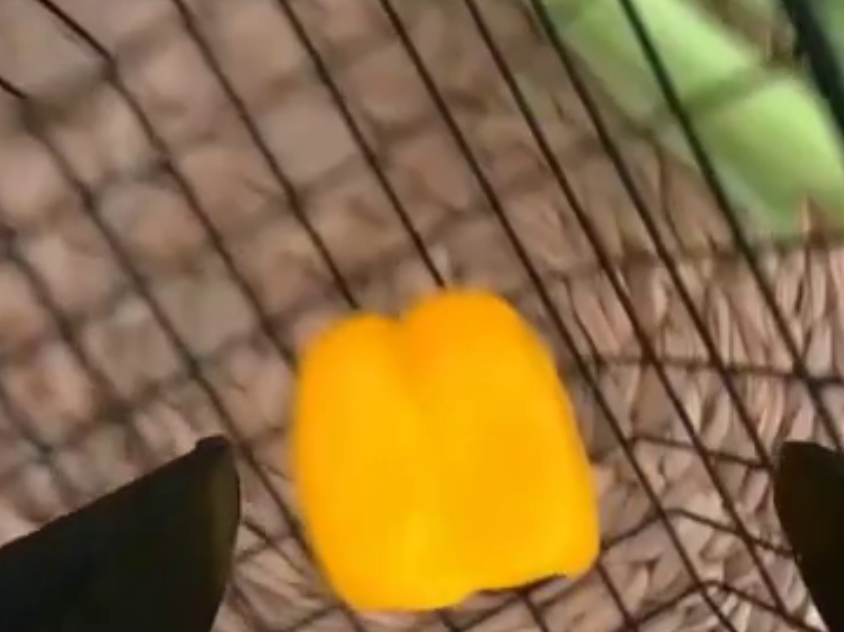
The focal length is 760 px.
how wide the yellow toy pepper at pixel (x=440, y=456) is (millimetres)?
The yellow toy pepper at pixel (x=440, y=456) is approximately 61 millimetres in width.

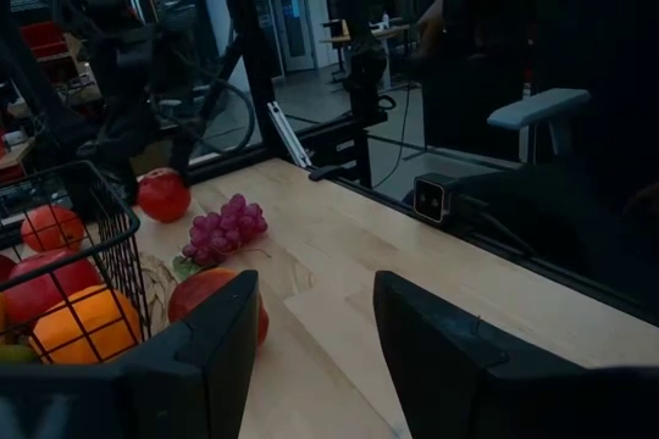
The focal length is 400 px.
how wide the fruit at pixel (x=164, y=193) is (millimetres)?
The fruit at pixel (x=164, y=193) is approximately 78 millimetres in width.

